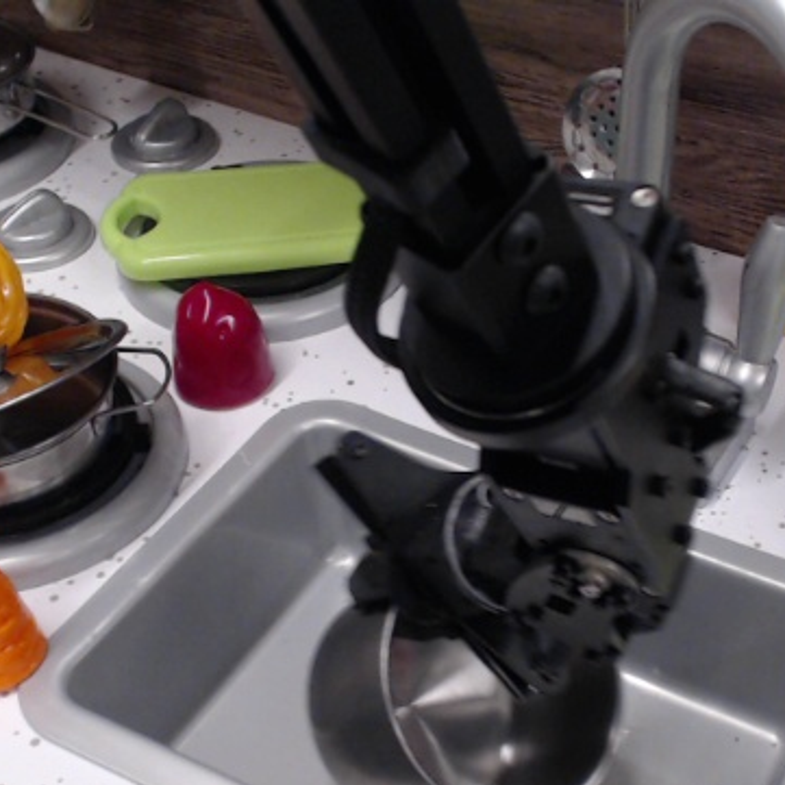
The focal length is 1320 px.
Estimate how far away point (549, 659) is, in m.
0.41
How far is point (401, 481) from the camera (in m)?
0.41
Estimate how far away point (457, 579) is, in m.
0.36
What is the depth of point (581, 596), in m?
0.31
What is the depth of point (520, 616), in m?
0.35
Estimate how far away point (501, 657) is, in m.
0.43
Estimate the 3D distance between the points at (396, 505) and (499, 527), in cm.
6.1
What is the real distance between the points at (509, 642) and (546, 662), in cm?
1.4
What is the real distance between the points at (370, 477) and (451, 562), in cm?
5.5
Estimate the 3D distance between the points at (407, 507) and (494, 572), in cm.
6.4
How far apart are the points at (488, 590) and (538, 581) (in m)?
0.05
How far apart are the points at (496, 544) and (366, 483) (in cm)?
7.0
